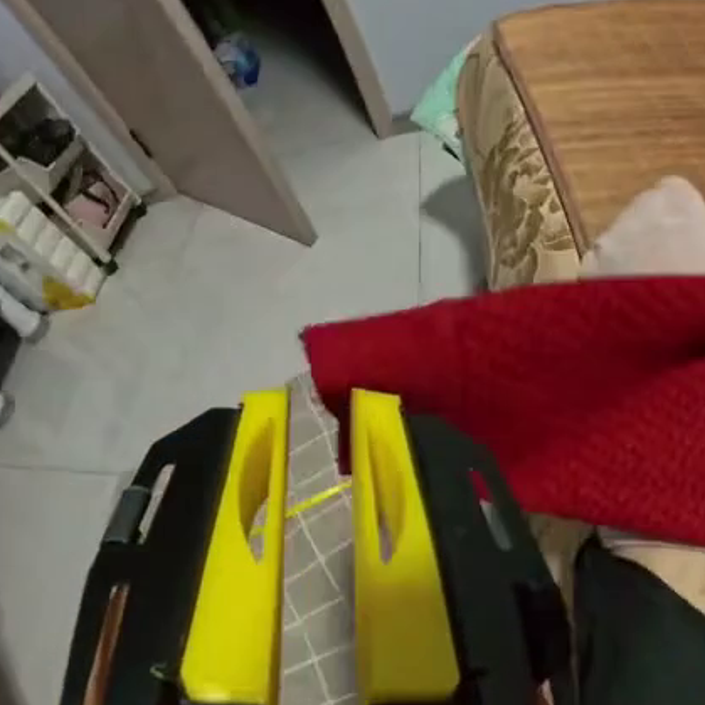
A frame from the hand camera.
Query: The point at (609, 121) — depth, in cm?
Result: 58.4cm.
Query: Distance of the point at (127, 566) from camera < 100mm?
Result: Yes.
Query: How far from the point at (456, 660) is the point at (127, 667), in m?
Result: 0.051m.
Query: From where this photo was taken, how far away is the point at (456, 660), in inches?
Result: 2.4in.
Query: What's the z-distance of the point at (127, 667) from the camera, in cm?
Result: 5.5cm.
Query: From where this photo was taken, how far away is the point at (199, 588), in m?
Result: 0.068m.
